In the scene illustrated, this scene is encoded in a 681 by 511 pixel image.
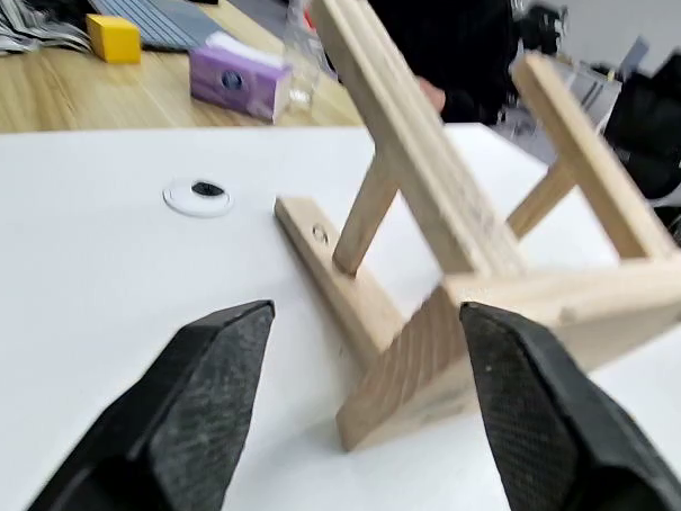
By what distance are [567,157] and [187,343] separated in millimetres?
291

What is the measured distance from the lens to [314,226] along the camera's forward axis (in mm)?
307

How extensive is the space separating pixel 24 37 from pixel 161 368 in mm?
645

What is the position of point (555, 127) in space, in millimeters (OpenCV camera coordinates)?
(166, -99, 263)

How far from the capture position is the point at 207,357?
2.56 inches

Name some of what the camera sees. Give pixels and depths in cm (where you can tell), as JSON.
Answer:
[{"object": "stool", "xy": [438, 231]}, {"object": "round white grommet", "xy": [198, 197], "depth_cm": 33.1}, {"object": "purple box", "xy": [238, 80], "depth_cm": 48.8}, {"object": "yellow block", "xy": [113, 36]}]

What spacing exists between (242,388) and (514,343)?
0.06m

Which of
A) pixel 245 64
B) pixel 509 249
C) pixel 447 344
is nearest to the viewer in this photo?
pixel 447 344

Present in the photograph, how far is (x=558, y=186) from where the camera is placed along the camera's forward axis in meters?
0.27

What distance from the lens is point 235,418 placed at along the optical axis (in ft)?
0.25

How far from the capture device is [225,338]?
7.3 cm

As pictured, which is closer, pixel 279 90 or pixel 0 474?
pixel 0 474

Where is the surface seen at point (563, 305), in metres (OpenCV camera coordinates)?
(0.074, 0.017, 0.109)

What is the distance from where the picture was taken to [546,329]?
0.07 metres

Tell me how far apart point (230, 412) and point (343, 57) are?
0.20m

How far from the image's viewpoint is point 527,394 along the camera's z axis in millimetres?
60

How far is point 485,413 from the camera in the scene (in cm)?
8.0

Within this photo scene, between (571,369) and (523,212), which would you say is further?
(523,212)
